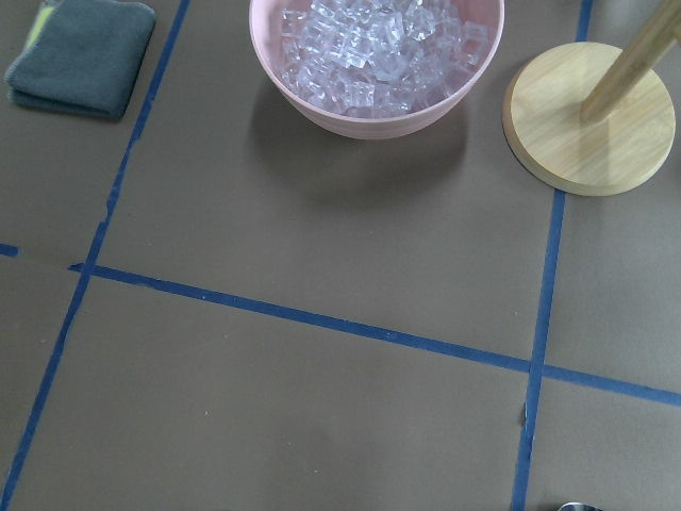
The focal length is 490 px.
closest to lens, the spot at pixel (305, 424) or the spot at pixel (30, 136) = The spot at pixel (305, 424)
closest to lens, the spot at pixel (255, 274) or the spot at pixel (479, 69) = The spot at pixel (479, 69)
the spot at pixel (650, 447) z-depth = 38.7 cm
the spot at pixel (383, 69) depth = 42.4 cm
